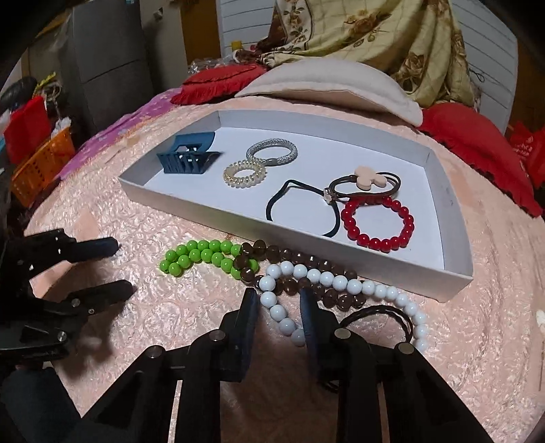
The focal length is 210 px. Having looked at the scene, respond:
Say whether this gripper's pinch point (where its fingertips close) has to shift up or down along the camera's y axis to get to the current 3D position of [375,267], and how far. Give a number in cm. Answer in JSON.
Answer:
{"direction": "up", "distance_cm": 2.1}

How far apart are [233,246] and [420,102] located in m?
1.012

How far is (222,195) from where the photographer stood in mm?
189

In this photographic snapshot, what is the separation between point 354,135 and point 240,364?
280mm

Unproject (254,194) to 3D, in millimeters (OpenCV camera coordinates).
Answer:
(-18, -43, 187)

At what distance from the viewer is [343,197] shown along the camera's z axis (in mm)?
171

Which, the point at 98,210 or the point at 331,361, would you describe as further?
the point at 98,210

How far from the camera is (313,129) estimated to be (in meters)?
0.257

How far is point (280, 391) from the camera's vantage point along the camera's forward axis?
0.299ft

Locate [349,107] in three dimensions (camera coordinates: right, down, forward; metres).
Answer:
(0.165, -0.293, 0.371)

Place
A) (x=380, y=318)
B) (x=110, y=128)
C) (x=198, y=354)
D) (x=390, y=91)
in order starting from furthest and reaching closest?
(x=110, y=128) > (x=390, y=91) > (x=380, y=318) > (x=198, y=354)

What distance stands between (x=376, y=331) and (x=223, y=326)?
89 mm

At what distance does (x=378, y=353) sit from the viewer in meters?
0.067

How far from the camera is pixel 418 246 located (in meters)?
0.144

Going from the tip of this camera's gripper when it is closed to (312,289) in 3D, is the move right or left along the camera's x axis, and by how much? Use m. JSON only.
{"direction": "right", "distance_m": 0.021}

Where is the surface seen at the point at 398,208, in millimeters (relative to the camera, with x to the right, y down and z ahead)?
(111, -30, 163)

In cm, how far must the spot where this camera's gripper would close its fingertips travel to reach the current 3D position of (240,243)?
4.8

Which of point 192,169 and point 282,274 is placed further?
point 192,169

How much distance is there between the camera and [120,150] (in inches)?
12.85

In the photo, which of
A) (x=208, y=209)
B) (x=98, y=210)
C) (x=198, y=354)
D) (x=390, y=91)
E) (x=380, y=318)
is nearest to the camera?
(x=198, y=354)

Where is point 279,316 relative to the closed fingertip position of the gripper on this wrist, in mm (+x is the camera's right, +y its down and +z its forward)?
(2, 5, -16)

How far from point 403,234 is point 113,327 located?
232 mm

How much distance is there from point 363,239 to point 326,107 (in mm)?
364

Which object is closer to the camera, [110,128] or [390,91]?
[390,91]

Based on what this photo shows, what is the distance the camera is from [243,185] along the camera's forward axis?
193 millimetres

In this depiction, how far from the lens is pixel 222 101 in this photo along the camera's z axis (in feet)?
1.516

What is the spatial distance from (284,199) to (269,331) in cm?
11.2
